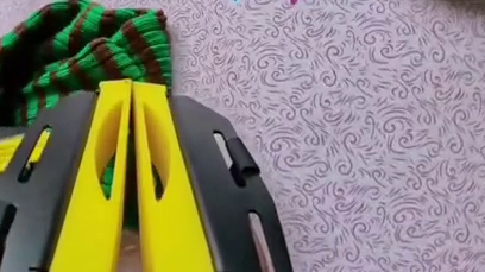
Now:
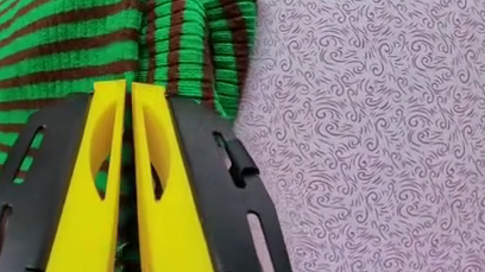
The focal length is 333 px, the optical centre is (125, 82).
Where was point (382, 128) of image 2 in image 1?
[361, 234]
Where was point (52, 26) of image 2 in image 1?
moved
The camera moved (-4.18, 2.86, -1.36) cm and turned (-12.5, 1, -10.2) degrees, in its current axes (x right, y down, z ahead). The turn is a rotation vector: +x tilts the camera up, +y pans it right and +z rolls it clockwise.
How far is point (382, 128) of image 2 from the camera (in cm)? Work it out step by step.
Match in image 1: (361, 234)
Lens distortion: too large to triangulate
Depth by eye ≈ 13.1 cm
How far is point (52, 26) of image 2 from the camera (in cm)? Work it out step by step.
Match in image 1: it moved, so can't triangulate
Depth by eye ≈ 21.6 cm
